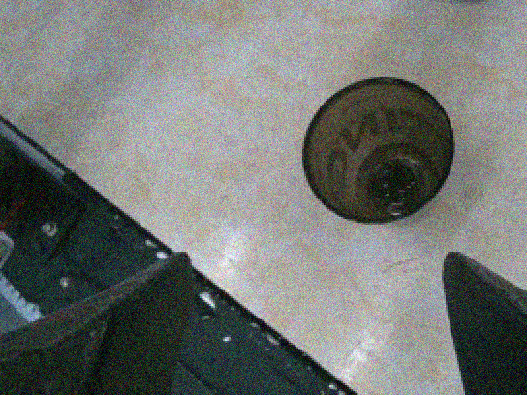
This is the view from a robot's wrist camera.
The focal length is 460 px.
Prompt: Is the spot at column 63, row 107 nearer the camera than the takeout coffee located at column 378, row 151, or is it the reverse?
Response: the takeout coffee located at column 378, row 151

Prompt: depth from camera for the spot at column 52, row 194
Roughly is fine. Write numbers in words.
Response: four hundred seventy-six millimetres

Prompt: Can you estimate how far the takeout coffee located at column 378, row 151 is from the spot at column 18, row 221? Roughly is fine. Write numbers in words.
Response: three hundred fifty-six millimetres

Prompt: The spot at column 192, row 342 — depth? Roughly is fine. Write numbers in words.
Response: three hundred eighty-seven millimetres

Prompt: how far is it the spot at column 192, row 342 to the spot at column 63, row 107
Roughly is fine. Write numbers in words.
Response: two hundred eighty-four millimetres

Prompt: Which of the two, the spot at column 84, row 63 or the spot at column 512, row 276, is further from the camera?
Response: the spot at column 84, row 63

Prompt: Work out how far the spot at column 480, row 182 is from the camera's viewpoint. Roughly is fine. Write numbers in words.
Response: three hundred twenty millimetres

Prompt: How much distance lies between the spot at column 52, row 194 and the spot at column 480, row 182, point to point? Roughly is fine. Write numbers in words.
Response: three hundred ninety millimetres

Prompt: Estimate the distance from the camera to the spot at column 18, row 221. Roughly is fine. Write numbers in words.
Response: four hundred eighty-three millimetres

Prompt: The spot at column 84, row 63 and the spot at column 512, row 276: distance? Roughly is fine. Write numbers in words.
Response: four hundred fifty-six millimetres

